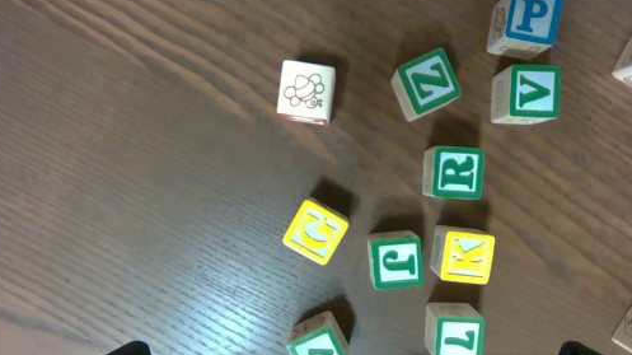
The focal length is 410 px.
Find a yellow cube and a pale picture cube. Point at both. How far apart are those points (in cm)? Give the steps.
Yellow cube: pixel (317, 228), depth: about 24.6 cm
Pale picture cube: pixel (309, 79), depth: about 23.6 cm
Gap across the image: about 8.5 cm
Depth gap = 24.6 - 23.6 = 1.0 cm
Total distance = sqrt(gap across the image^2 + depth gap^2) = sqrt(8.5^2 + 1.0^2) = 8.6 cm
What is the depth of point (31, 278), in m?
0.27
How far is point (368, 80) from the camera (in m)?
0.27
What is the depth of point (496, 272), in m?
0.28
